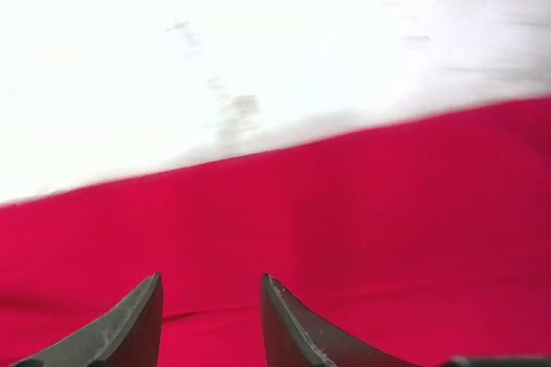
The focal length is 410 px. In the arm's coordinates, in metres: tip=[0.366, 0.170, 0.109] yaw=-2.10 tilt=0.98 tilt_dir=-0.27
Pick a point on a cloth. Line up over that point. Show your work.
Cloth: pixel (410, 231)
Spot straight below the gripper: (271, 275)
Offset right in the picture ≈ 0.073 m
Offset up in the picture ≈ 0.023 m
Picture right, in the arm's axes = (cos(yaw), sin(yaw)) = (cos(-2.10), sin(-2.10)) = (-0.505, -0.863)
Picture up, in the arm's axes = (-sin(yaw), cos(yaw)) = (0.863, -0.505)
Move = offset right × picture right + offset up × picture up = 0.073 × (-0.505, -0.863) + 0.023 × (0.863, -0.505) = (-0.017, -0.075) m
Goal = tip + move = (0.366, 0.170) + (-0.017, -0.075) = (0.349, 0.095) m
Distance to move = √((-0.017)² + (-0.075)²) = 0.077 m
Lined up before moving (within 0.02 m)? 0.077 ≥ 0.02, so no
